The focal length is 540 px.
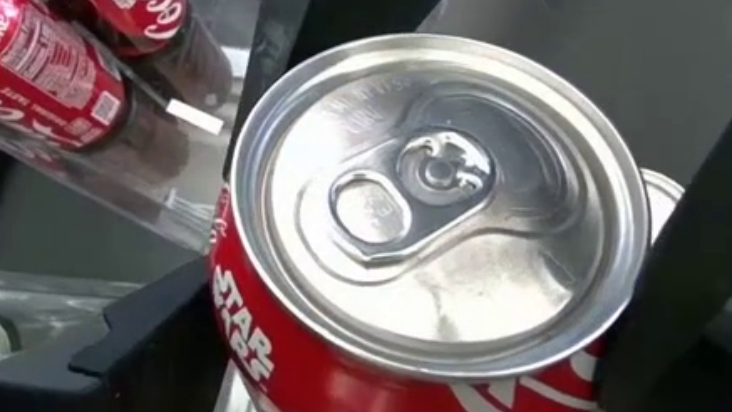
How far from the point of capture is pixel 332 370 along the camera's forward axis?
0.252 feet

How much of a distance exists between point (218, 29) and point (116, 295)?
18.9cm

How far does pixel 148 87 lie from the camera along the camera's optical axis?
360 mm

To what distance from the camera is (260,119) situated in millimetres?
84

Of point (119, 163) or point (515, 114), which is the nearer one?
point (515, 114)

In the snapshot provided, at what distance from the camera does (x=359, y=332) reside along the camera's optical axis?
73mm

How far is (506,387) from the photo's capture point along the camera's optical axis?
77mm

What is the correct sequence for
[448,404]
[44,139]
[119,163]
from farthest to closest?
[119,163] → [44,139] → [448,404]

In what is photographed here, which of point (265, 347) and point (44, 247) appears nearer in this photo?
point (265, 347)

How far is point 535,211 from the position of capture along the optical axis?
82 mm

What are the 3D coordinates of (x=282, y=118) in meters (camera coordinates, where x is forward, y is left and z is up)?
(0.085, 0.013, 0.014)

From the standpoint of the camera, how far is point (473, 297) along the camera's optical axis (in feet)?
0.25

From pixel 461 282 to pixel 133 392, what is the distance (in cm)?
4.4

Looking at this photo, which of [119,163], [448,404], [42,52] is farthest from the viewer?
[119,163]

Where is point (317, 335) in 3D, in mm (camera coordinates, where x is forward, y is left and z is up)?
(72, 6, -17)

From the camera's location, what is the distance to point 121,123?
34.1 cm

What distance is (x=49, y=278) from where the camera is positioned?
335 mm

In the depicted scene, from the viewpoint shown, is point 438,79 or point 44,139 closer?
point 438,79

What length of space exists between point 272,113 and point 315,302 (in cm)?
3.1

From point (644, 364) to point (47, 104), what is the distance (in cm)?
29.9

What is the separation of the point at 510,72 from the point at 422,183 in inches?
1.04

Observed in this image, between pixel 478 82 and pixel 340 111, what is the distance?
0.02 m

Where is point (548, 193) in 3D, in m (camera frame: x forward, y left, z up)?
(0.083, -0.028, 0.002)
